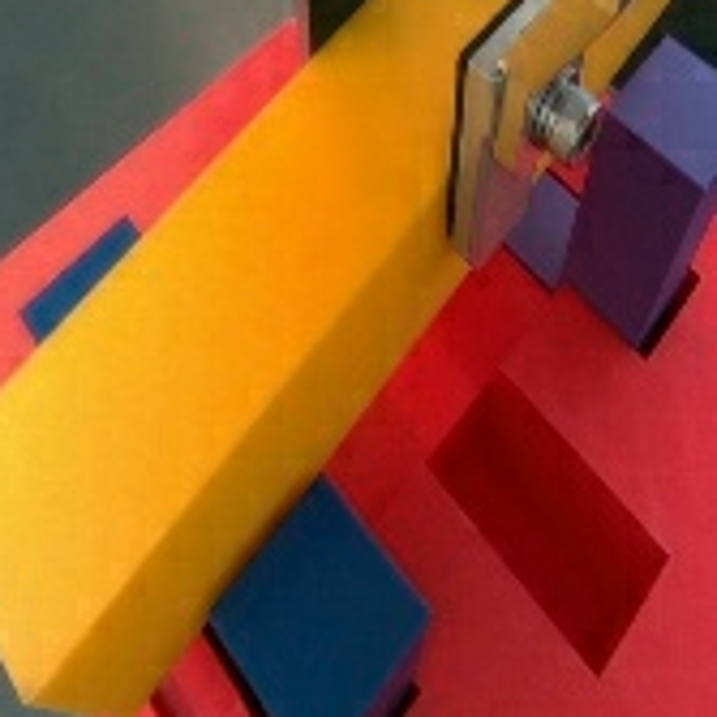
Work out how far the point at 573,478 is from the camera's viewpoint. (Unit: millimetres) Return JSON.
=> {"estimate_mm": 207}
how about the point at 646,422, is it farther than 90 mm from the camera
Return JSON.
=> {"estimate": true}
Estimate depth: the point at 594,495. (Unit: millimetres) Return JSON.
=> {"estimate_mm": 201}
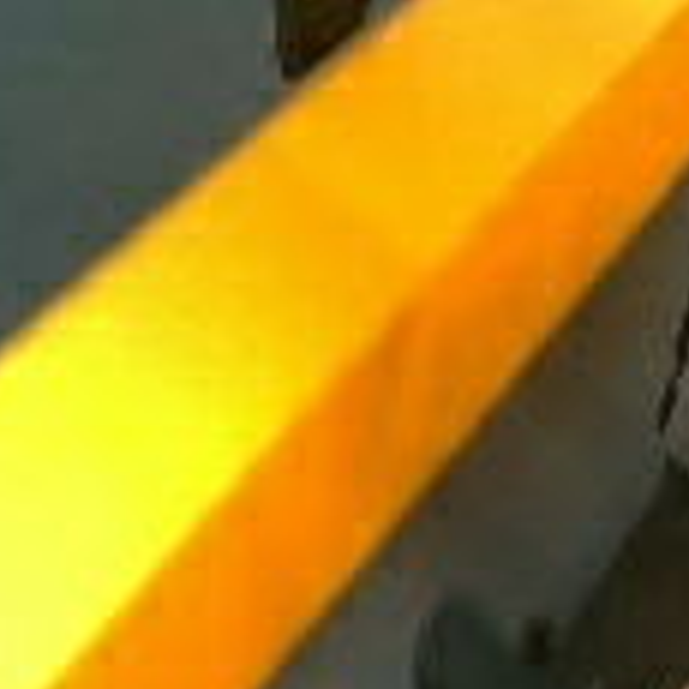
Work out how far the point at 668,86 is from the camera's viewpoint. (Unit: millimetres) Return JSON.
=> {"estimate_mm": 169}
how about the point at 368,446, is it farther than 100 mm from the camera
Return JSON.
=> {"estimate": true}
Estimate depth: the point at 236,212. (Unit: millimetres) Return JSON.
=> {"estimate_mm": 142}
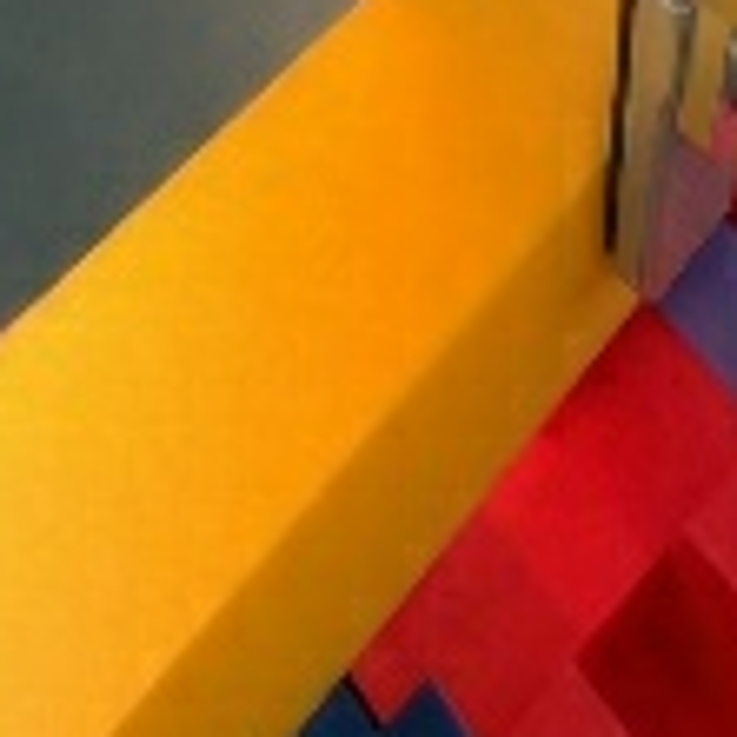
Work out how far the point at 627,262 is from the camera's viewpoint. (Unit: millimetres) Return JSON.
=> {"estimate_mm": 127}
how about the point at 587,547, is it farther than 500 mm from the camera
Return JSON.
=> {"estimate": false}
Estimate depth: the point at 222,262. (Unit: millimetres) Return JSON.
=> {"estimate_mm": 121}
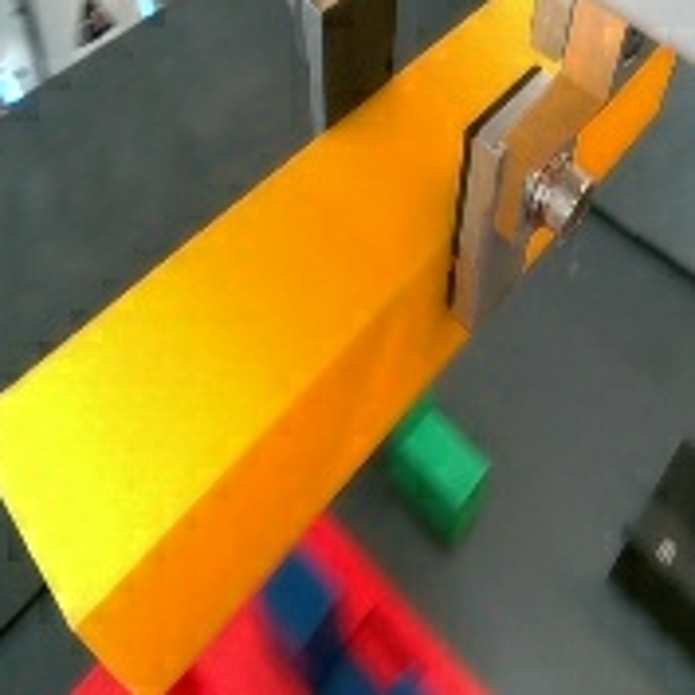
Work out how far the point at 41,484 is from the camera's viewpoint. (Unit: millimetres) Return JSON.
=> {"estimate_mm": 109}
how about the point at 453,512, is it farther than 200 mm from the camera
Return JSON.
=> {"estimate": true}
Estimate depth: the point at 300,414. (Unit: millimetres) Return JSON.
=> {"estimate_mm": 122}
